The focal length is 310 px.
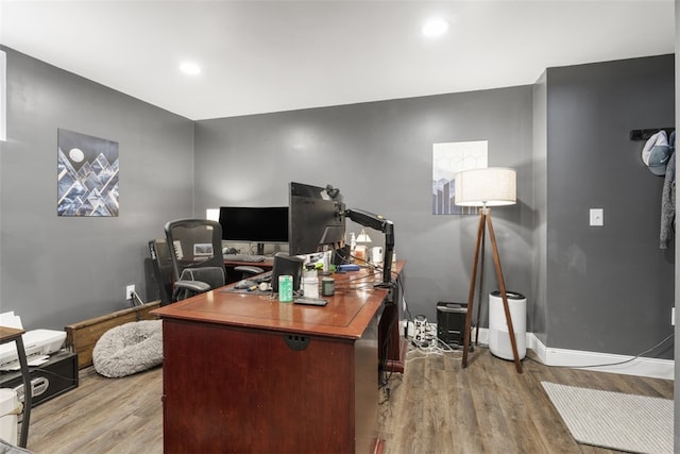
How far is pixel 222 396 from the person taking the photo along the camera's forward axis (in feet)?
3.88

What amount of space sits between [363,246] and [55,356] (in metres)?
2.43

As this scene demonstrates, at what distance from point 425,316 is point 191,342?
2.35 metres

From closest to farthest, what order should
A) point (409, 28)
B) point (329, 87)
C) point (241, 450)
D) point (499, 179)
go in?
1. point (241, 450)
2. point (409, 28)
3. point (499, 179)
4. point (329, 87)

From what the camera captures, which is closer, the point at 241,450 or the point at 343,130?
the point at 241,450

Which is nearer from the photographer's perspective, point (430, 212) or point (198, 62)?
point (198, 62)

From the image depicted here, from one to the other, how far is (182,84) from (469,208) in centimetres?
292

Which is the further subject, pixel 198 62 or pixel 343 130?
pixel 343 130

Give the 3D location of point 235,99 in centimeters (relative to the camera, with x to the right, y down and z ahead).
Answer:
(-108, -132, 317)

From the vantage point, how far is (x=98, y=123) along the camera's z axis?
2762 mm

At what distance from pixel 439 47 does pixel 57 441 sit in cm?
330

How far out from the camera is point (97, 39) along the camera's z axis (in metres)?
2.09

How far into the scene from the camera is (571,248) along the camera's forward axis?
246cm

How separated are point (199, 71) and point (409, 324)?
298 centimetres

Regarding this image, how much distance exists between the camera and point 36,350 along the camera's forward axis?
6.63 feet

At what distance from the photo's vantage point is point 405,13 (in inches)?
72.0

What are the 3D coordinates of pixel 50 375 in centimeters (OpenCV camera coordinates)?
(-188, 97, 199)

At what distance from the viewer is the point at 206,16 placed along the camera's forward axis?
1.87 meters

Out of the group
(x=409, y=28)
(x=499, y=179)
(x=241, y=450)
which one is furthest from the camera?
(x=499, y=179)

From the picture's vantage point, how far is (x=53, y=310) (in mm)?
2449

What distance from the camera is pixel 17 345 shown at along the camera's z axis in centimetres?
139

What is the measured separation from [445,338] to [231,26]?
2968 millimetres

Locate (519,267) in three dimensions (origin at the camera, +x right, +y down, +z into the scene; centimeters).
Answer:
(166, 37, 284)
